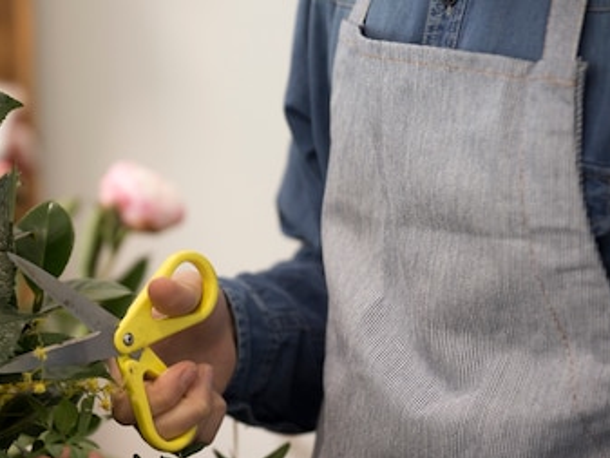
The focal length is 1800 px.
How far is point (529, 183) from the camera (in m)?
1.20
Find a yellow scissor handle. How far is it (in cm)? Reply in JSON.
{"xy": [149, 335], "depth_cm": 122.7}
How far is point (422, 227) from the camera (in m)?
1.26
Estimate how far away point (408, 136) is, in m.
1.27
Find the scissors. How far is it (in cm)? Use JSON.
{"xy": [120, 337], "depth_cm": 120.6}
